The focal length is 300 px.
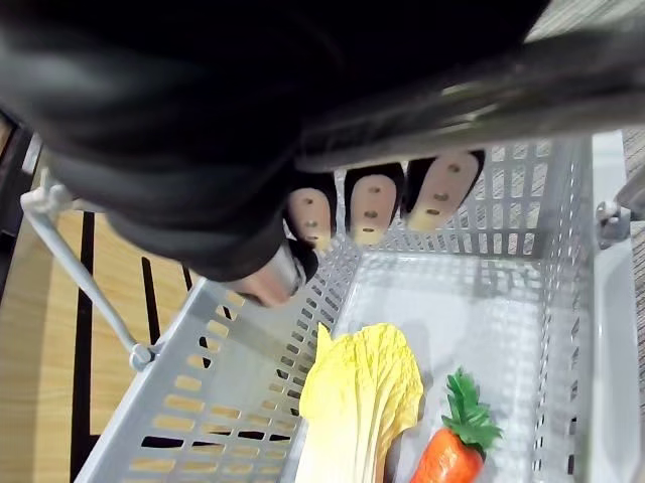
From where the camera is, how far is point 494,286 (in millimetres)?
309

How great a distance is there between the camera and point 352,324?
1.167 ft

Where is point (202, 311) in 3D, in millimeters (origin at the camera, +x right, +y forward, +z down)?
(-78, 210, 40)

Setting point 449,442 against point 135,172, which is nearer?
point 135,172

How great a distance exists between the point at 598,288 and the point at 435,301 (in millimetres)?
221

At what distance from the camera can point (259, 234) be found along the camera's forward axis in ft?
0.244

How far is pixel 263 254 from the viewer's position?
81 mm

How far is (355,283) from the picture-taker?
0.384m

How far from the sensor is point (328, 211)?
0.094 metres

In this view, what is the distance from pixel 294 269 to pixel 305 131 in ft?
0.167

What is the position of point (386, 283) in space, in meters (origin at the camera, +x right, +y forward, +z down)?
(0.087, 0.365, 0.036)

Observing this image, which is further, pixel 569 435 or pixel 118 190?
pixel 569 435

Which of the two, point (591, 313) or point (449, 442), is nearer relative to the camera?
point (591, 313)

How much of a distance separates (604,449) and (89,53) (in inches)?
6.14

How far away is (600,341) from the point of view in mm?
104

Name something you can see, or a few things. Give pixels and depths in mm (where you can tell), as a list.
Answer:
- small carrot (448, 464)
- perforated plastic basket (203, 404): 212 mm
- yellow cabbage (358, 393)

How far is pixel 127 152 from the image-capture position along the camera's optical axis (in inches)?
1.97

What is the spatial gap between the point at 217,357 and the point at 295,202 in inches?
6.80
